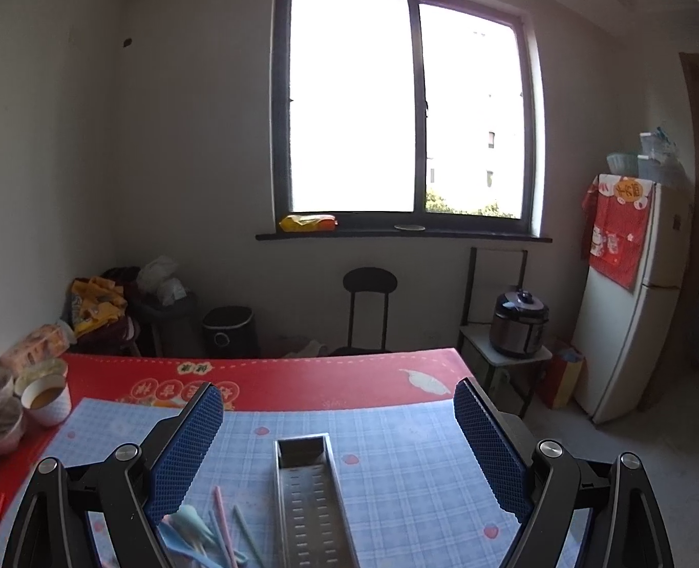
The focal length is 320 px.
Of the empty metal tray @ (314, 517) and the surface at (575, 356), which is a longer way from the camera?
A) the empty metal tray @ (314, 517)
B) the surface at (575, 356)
B)
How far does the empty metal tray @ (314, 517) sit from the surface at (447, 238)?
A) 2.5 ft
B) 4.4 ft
B)
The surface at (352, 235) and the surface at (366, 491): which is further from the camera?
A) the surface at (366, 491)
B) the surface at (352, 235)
B)
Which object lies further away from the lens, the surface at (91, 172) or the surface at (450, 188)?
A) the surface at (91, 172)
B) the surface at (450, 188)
B)
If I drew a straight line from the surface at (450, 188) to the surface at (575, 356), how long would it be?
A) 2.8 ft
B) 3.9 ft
B)
